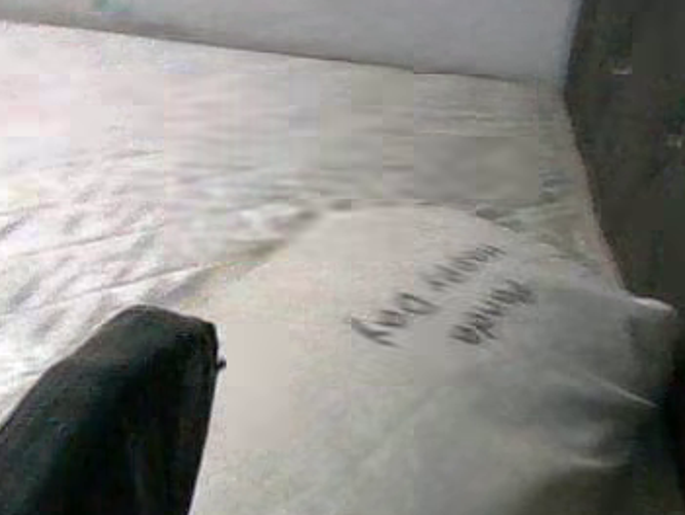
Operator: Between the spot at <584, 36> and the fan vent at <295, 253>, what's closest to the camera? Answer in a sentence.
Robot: I don't see a fan vent.
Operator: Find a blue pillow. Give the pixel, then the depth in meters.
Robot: No blue pillow in view, so I can't say.
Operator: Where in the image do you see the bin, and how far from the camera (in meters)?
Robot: I can't spot any bin.
